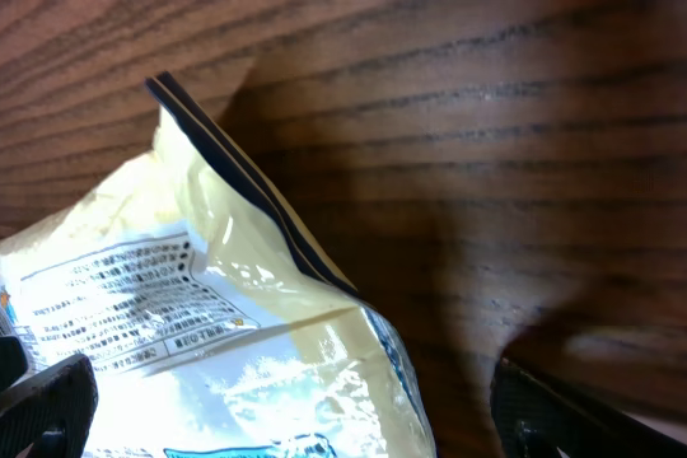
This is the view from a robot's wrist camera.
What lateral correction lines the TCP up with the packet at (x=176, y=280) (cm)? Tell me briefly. Roughly 2.9 cm left for the packet at (x=176, y=280).
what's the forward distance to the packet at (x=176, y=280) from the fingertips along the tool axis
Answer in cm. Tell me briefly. 1.7 cm more.
